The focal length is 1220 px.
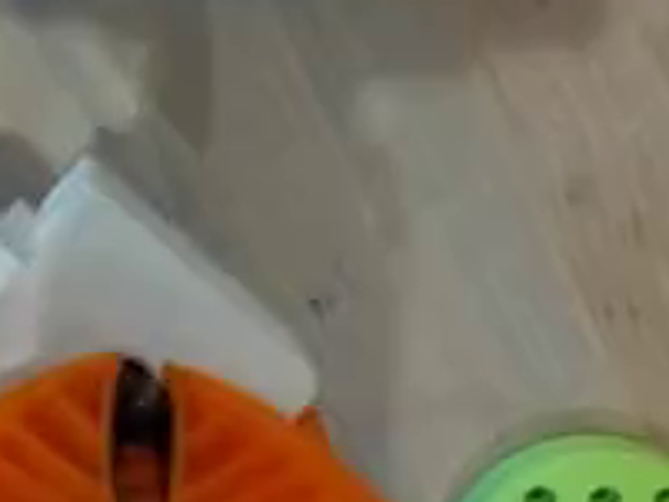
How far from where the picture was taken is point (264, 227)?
378 mm

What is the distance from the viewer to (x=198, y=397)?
0.164 m

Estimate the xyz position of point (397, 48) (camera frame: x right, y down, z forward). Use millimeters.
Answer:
(17, -59, 371)

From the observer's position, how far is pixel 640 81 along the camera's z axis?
0.381 meters

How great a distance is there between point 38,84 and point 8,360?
188mm

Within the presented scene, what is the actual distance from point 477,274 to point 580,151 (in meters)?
0.047

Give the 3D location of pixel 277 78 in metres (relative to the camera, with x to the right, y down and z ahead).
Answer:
(-0.018, -0.051, 0.369)

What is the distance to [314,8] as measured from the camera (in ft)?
1.199

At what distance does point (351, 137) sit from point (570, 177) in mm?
67

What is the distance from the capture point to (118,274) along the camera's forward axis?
0.629 ft

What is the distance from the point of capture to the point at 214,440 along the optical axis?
0.155m

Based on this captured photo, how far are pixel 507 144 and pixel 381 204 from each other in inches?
1.59

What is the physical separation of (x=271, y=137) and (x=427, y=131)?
46mm

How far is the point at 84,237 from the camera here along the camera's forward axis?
0.621 ft

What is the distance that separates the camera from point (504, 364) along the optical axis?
0.397 m

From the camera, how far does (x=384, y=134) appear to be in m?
0.376

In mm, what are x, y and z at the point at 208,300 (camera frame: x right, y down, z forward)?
(-21, 8, 197)
